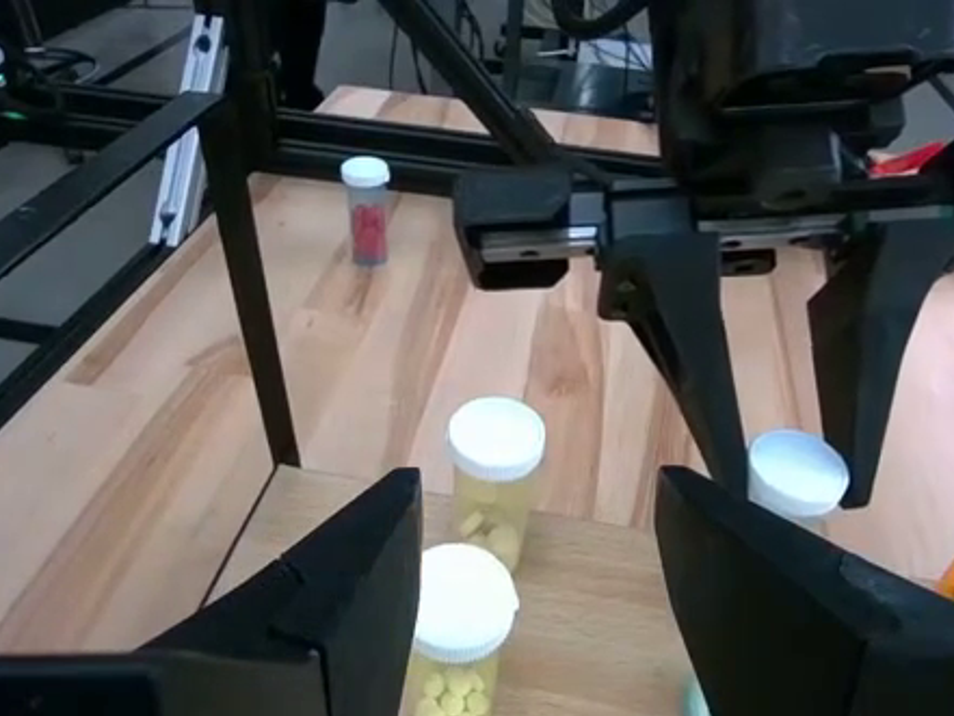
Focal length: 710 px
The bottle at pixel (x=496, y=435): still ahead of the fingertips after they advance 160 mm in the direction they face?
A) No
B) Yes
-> A
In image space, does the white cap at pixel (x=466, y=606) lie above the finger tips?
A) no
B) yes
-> A
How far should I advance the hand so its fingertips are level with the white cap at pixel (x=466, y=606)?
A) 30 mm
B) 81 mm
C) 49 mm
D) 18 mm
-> A
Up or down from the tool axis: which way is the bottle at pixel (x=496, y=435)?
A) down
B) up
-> A
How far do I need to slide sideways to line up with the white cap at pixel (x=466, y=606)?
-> 15 mm to the left
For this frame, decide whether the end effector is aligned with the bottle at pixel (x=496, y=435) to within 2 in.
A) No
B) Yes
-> B
